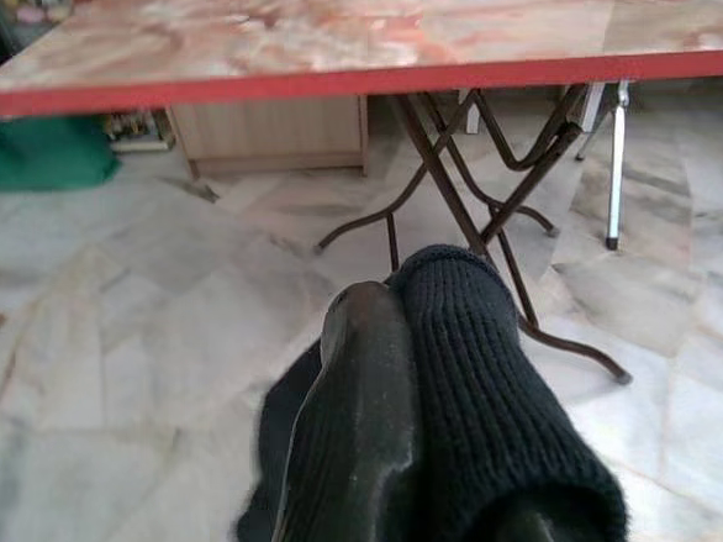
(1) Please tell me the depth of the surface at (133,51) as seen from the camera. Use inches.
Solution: From the lens, the surface at (133,51) is about 14.2 inches away.
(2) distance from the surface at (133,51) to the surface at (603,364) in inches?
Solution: A straight line from the surface at (133,51) to the surface at (603,364) would be 35.1 inches long.
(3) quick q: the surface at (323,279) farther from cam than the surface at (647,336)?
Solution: Yep.
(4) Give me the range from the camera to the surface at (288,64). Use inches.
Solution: Relative to the camera, the surface at (288,64) sits at a depth of 13.0 inches.
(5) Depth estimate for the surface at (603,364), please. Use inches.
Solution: The surface at (603,364) appears at a camera distance of 36.1 inches.
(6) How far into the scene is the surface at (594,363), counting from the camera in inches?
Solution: The camera sees the surface at (594,363) at a depth of 39.4 inches.
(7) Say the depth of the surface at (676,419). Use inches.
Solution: From the viewpoint of this photo, the surface at (676,419) is 35.4 inches away.
